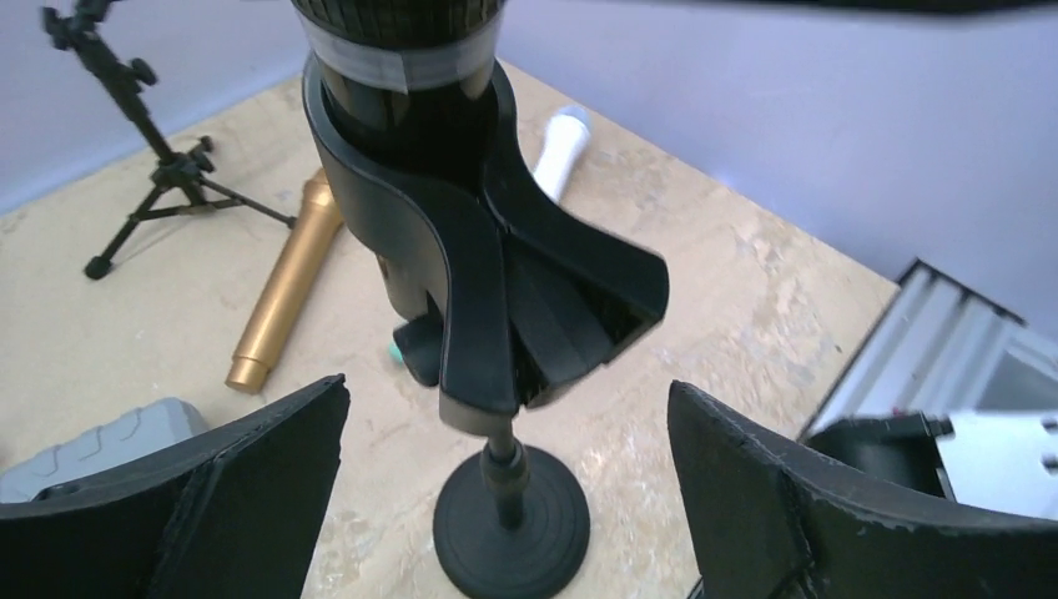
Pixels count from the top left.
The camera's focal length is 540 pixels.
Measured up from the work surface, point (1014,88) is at 17 cm.
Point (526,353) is 30 cm above the work surface.
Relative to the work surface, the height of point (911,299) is 0 cm.
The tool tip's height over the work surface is 26 cm.
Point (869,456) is 14 cm above the work surface.
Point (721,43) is 12 cm above the work surface.
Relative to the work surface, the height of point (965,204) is 8 cm.
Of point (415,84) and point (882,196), point (882,196) is lower.
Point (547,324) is 31 cm above the work surface.
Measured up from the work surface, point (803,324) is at 0 cm.
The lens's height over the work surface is 40 cm.
